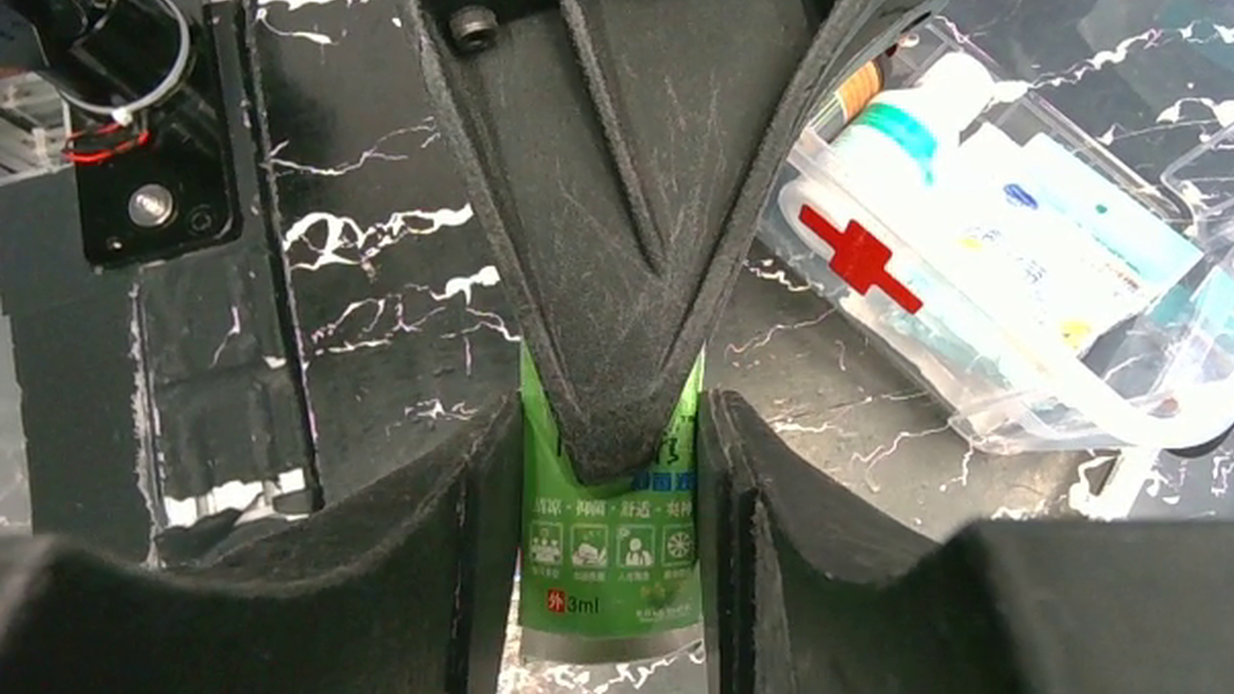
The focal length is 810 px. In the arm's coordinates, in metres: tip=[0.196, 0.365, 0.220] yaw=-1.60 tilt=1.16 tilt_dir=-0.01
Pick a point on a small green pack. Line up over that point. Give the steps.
Small green pack: at (614, 561)
Where the gripper would land: (612, 403)
Gap right in the picture ≈ 0.002 m
Gap up in the picture ≈ -0.028 m
Picture right, in the arm's axes = (cos(yaw), sin(yaw)) = (cos(-1.60), sin(-1.60)) = (-0.029, -1.000)
Picture up, in the arm's axes = (-sin(yaw), cos(yaw)) = (1.000, -0.029)
Move = gap right × picture right + gap up × picture up = 0.002 × (-0.029, -1.000) + (-0.028) × (1.000, -0.029) = (-0.028, -0.001) m
New position = tip + move = (0.196, 0.365) + (-0.028, -0.001) = (0.168, 0.364) m
Length of the move = √((-0.028)² + (-0.001)²) = 0.028 m
Lined up before moving (within 0.02 m)? 0.028 ≥ 0.02, so no
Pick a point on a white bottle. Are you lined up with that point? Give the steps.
White bottle: at (901, 152)
Where the gripper would land: (612, 403)
Gap right in the picture ≈ 0.105 m
Gap up in the picture ≈ 0.125 m
Picture right, in the arm's axes = (cos(yaw), sin(yaw)) = (cos(-1.60), sin(-1.60)) = (-0.029, -1.000)
Picture up, in the arm's axes = (-sin(yaw), cos(yaw)) = (1.000, -0.029)
Move = gap right × picture right + gap up × picture up = 0.105 × (-0.029, -1.000) + 0.125 × (1.000, -0.029) = (0.122, -0.109) m
New position = tip + move = (0.196, 0.365) + (0.122, -0.109) = (0.318, 0.256) m
Length of the move = √(0.122² + (-0.109)²) = 0.164 m
Lined up (within 0.02 m)? 0.164 ≥ 0.02, so no
